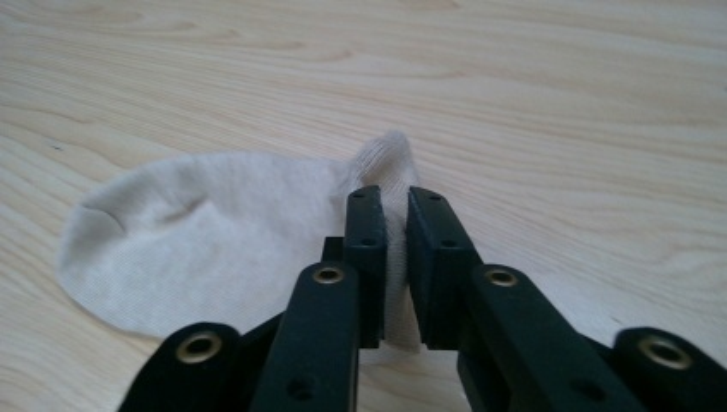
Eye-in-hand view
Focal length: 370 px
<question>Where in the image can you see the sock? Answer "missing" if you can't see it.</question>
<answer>(198, 236)</answer>
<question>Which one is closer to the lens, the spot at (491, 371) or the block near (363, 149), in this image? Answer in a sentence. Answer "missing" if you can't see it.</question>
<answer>missing</answer>
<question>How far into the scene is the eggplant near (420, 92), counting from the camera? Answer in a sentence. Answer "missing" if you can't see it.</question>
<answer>missing</answer>
